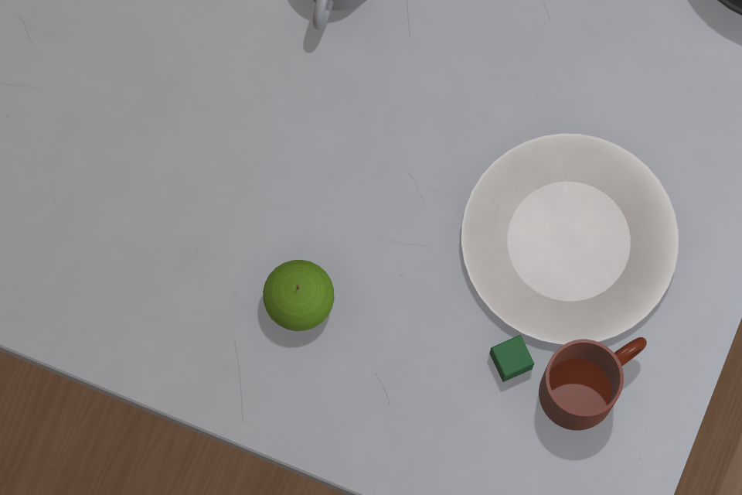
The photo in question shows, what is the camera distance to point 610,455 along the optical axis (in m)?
2.070

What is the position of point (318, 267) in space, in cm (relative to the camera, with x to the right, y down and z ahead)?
(-4.7, 1.8, 206.3)

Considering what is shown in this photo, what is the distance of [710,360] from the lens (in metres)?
2.091

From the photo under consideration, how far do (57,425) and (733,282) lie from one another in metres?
1.022

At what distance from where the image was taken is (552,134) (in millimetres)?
2124

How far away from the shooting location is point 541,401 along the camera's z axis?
2.069 metres

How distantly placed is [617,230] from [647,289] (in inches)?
2.50

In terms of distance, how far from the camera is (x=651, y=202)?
211.2 cm

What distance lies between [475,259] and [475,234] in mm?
23

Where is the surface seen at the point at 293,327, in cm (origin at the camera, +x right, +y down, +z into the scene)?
(-7.0, 7.2, 205.8)

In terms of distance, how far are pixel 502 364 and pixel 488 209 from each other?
150mm

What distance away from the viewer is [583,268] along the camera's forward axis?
2106 millimetres

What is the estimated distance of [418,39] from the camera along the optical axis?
7.091 feet

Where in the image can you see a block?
[512, 358]

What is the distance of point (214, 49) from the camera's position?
2.158m
